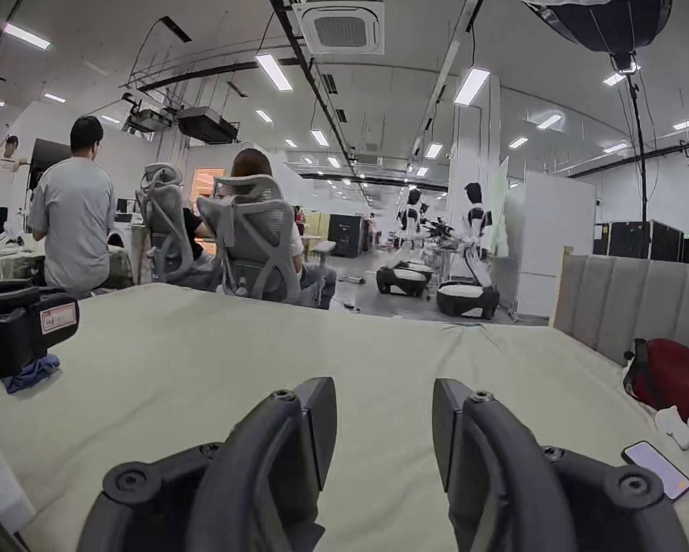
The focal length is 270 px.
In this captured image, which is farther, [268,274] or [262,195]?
[268,274]

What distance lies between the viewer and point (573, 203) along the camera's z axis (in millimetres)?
2308

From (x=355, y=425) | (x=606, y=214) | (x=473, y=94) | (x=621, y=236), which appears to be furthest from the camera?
(x=606, y=214)

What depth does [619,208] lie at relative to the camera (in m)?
4.390

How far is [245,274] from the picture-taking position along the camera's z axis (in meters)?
1.296

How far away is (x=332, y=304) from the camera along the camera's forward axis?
3054 millimetres

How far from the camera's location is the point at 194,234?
5.276ft

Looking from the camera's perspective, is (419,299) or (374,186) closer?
(419,299)

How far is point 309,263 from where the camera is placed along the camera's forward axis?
1537 mm

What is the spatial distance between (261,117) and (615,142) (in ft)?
35.631

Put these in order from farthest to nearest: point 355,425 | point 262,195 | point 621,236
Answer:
point 621,236 > point 262,195 > point 355,425

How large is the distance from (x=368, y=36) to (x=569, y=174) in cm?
725.5

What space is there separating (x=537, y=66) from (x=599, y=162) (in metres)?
3.718

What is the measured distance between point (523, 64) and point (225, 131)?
739.8cm

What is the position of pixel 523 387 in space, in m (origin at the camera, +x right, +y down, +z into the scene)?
(0.418, 0.276, 0.521)

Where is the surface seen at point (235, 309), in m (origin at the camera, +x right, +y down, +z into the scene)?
(-0.424, 0.129, 1.011)

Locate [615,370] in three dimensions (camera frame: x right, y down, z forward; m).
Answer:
(0.784, 0.304, 0.495)

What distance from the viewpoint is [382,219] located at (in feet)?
26.505

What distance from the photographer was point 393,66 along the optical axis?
16.832 feet

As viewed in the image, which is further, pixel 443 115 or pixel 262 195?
pixel 443 115

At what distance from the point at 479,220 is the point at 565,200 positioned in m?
1.161

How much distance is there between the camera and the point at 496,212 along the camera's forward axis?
3.164 m

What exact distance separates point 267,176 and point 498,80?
6.764m
